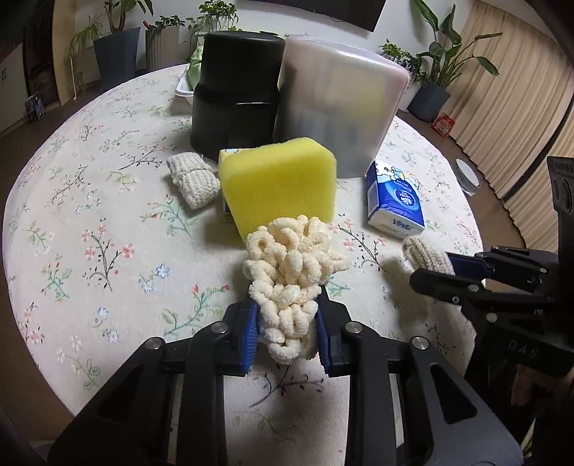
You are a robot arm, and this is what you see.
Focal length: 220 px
camera range to point (177, 288) = 0.120 metres.
camera distance difference point (145, 72) vs point (390, 251) = 1.160 metres.
point (390, 251) / point (132, 104) distance = 0.379 metres.
